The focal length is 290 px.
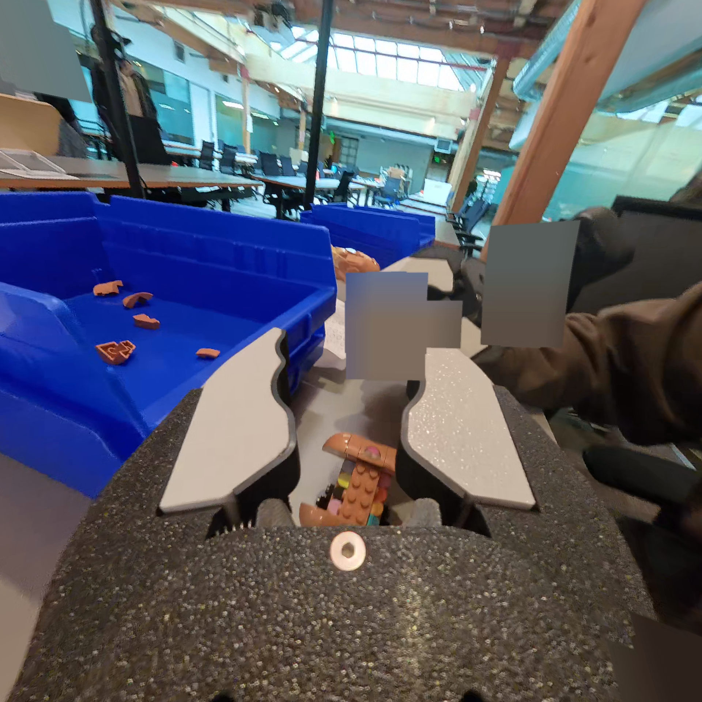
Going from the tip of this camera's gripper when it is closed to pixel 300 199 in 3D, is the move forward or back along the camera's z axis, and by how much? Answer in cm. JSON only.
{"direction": "forward", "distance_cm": 448.3}

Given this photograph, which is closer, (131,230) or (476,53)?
(131,230)

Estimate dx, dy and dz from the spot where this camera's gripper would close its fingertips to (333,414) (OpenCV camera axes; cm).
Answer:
(-1.6, 7.1, 14.1)

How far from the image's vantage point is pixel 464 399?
0.09 m

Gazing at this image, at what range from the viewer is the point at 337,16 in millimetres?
4734

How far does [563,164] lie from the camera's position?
1302 millimetres

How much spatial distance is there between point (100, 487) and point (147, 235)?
10.48 inches

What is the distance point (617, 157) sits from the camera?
3.06 m

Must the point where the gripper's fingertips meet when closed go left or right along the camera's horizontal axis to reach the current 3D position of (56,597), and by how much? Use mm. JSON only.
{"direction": "left", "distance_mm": 47}

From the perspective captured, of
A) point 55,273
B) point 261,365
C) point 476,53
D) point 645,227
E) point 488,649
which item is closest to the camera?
point 488,649

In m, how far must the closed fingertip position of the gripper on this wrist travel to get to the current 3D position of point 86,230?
0.36

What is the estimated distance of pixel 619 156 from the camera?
304.6cm

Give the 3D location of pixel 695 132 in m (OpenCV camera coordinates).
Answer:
(2.590, -1.641, 2.216)

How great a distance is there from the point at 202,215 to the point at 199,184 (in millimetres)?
2292

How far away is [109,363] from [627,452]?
66.2 cm

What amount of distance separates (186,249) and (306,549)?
337 mm

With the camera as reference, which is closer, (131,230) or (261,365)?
(261,365)

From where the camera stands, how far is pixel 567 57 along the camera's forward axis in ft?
3.85

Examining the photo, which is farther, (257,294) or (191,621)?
(257,294)

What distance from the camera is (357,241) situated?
72.7cm

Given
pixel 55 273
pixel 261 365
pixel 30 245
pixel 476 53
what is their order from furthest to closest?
pixel 476 53, pixel 55 273, pixel 30 245, pixel 261 365

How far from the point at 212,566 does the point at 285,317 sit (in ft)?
0.58

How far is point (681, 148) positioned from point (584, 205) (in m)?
1.01

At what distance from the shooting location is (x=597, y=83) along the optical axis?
1.16 metres

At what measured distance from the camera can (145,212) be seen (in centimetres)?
30.5

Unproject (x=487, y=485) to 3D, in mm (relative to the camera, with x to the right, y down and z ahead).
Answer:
(30, 29, 64)

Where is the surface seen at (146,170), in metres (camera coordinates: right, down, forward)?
(-1.465, -1.294, 2.113)
